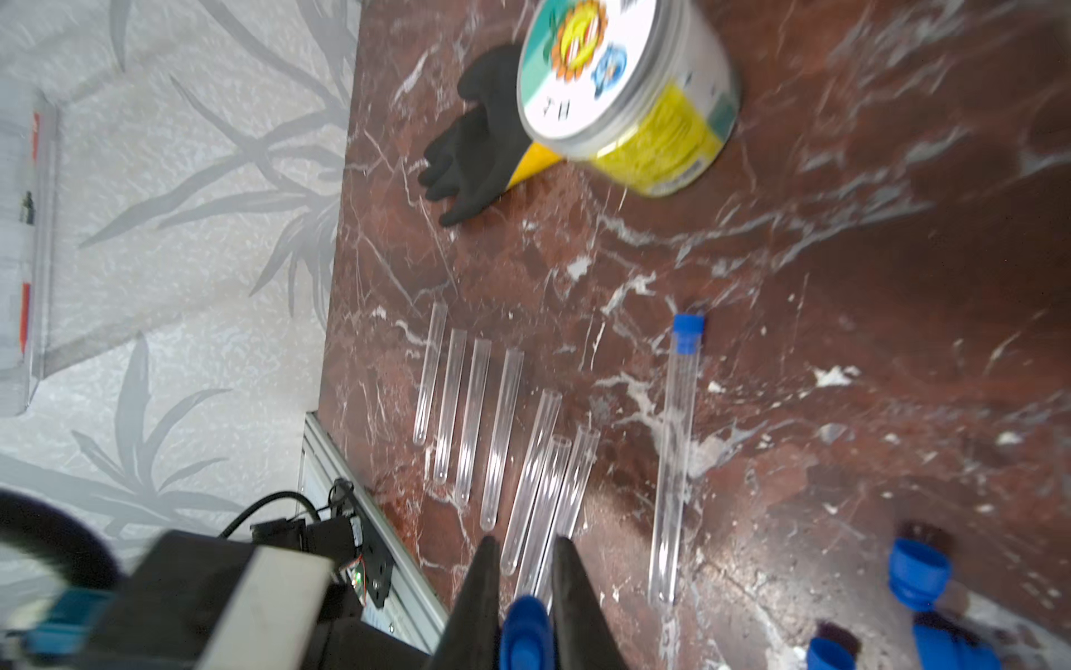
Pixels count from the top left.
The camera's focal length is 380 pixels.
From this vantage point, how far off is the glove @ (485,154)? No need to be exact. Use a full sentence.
The glove @ (485,154) appears at a camera distance of 33 cm.
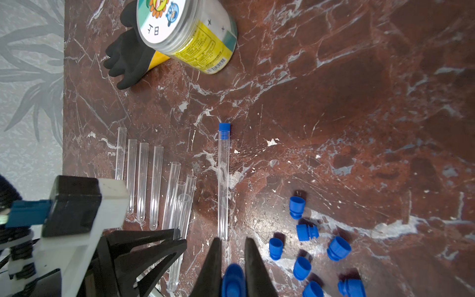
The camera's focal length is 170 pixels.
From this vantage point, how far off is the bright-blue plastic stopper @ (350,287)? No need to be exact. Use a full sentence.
The bright-blue plastic stopper @ (350,287) appears at a camera distance of 16 cm.
